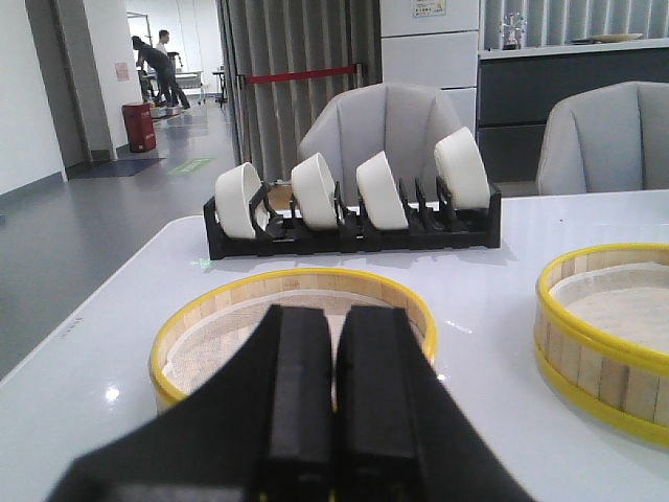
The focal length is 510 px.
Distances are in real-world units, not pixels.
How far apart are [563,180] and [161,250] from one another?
739 millimetres

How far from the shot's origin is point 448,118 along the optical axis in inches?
57.60

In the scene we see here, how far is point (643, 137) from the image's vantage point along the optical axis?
3.444ft

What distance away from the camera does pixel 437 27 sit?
316.8 centimetres

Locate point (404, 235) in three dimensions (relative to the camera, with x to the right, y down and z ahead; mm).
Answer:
(95, 11, 705)

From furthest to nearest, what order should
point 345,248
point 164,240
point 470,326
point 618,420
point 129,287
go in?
point 164,240, point 345,248, point 129,287, point 470,326, point 618,420

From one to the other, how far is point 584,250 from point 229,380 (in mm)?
493

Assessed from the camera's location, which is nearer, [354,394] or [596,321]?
[354,394]

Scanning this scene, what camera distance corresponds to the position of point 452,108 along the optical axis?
1.489 metres

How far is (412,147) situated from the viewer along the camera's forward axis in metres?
1.532

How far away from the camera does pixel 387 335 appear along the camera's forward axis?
0.102 m

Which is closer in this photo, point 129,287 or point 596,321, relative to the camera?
point 596,321

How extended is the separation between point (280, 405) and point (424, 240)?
2.083 feet

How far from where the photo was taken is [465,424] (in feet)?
0.258

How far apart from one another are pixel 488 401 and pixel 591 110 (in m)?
0.855

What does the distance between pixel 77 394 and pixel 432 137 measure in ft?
4.027

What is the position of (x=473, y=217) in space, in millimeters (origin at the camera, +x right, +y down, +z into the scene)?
(191, -15, 711)

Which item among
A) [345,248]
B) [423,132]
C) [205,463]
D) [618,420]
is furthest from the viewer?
[423,132]

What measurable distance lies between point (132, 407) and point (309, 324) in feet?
1.253

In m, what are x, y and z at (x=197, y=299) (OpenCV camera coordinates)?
(-0.124, 0.064, 0.460)

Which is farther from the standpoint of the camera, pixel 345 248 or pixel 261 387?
pixel 345 248

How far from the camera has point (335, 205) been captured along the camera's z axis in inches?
28.63

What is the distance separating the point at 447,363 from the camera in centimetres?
45.6
